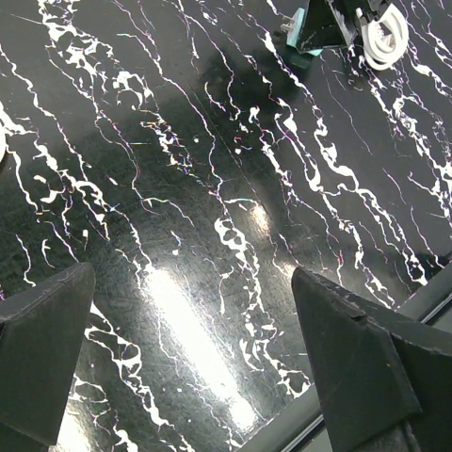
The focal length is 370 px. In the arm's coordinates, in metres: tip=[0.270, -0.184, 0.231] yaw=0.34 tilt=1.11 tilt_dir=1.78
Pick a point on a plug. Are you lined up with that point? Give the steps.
Plug: at (299, 36)
Where the gripper would land if lowered straight down: (135, 298)
Offset right in the picture ≈ 0.168 m
Offset up in the picture ≈ 0.299 m
Picture right, in the arm's axes = (cos(yaw), sin(yaw)) = (cos(0.34), sin(0.34)) = (0.943, 0.333)
Picture up, in the arm's axes = (-sin(yaw), cos(yaw)) = (-0.333, 0.943)
Move = offset right · picture right + offset up · picture up = 0.168 · (0.943, 0.333) + 0.299 · (-0.333, 0.943) = (0.059, 0.338) m
Goal = tip + move = (0.270, -0.184) + (0.059, 0.338) = (0.329, 0.154) m
Distance to move = √(0.059² + 0.338²) = 0.343 m
Lined up (within 0.02 m)? 0.343 ≥ 0.02, so no
